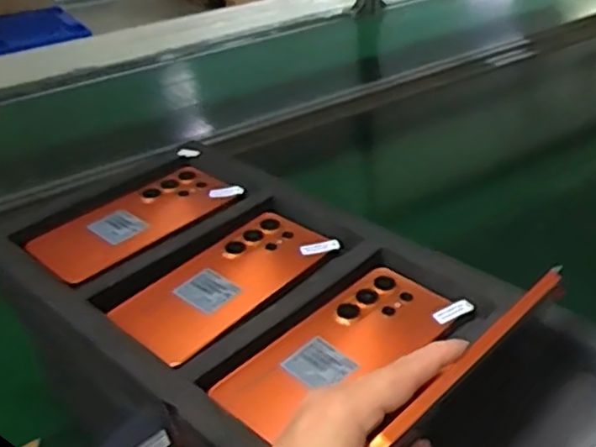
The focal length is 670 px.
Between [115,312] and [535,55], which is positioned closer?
[115,312]

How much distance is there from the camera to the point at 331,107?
3.942 ft

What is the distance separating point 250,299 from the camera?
1.574 feet

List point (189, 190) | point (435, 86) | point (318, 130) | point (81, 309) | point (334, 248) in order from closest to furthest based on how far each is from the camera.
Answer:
1. point (81, 309)
2. point (334, 248)
3. point (189, 190)
4. point (318, 130)
5. point (435, 86)

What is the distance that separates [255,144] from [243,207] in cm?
56.1

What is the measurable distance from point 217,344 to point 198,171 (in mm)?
226

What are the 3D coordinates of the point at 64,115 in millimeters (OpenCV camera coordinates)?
(-470, -218, 1370)

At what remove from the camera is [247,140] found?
1.109 meters

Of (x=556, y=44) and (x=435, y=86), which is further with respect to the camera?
(x=556, y=44)

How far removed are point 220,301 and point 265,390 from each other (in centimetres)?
8.9

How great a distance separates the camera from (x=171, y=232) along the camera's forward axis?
545 millimetres

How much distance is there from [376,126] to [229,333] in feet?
3.040

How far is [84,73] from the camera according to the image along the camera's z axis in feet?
4.690

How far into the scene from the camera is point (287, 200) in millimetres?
555

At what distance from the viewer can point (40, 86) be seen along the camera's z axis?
136.7 centimetres

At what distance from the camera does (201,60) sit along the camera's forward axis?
1573 millimetres

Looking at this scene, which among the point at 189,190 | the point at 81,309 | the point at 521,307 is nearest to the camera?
the point at 521,307

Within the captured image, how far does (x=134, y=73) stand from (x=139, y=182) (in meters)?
0.892

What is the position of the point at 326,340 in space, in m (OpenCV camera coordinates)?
(0.019, 0.078, 0.446)

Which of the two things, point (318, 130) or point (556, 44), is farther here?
point (556, 44)

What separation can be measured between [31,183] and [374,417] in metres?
0.840

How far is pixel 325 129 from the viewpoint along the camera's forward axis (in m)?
1.192

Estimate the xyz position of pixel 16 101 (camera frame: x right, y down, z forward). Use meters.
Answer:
(-0.536, -0.233, 1.300)
